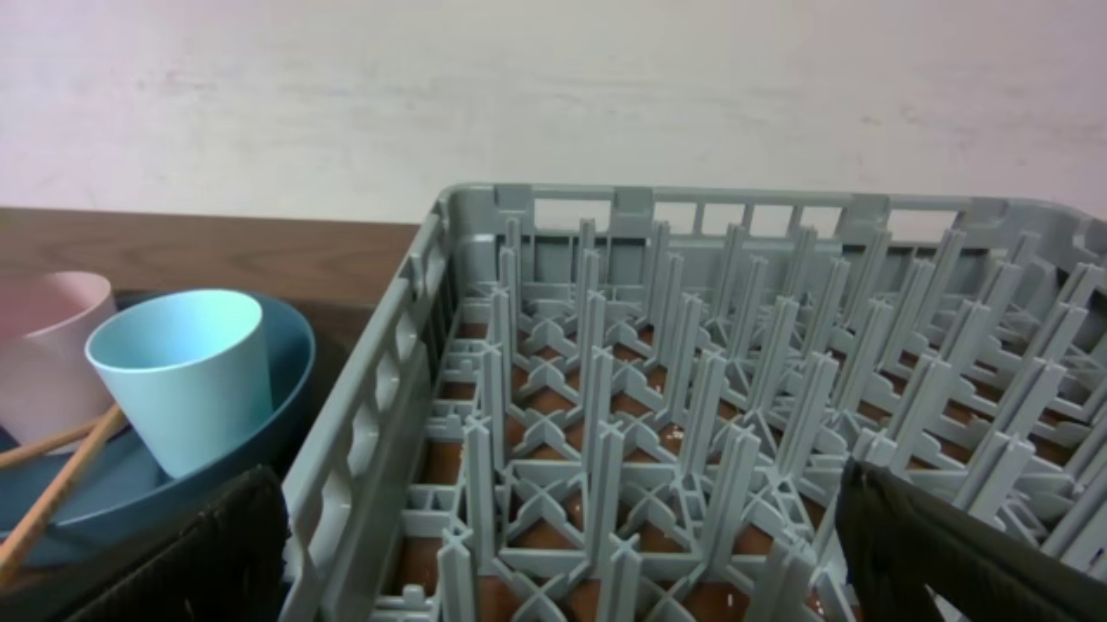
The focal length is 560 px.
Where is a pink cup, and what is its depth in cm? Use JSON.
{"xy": [56, 304], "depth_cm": 30.9}
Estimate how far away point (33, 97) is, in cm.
57.3
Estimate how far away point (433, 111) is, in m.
0.550
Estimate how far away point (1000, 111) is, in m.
0.510
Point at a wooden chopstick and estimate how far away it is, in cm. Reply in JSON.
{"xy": [28, 529], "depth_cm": 21.1}
